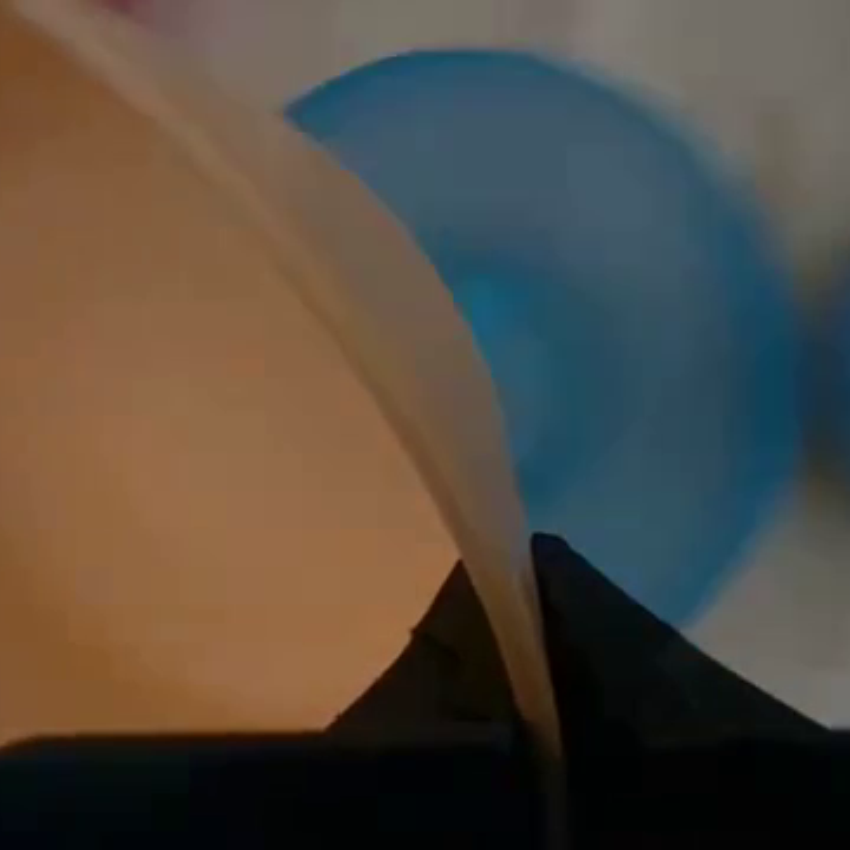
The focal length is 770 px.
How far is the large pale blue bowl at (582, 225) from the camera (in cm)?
27.1
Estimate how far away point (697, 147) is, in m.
0.275
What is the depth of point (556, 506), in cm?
26.8
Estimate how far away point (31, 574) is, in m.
0.147
